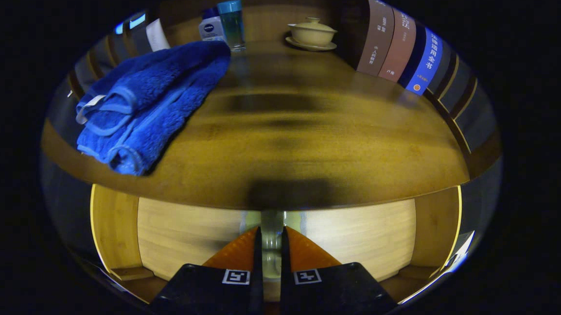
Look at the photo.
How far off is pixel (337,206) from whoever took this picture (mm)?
86 mm
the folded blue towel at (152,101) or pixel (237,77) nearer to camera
the folded blue towel at (152,101)
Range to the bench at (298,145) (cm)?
10.5 cm
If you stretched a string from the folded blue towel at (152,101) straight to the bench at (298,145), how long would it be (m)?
0.116 m
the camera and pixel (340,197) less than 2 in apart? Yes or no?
no
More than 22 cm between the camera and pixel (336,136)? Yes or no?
no
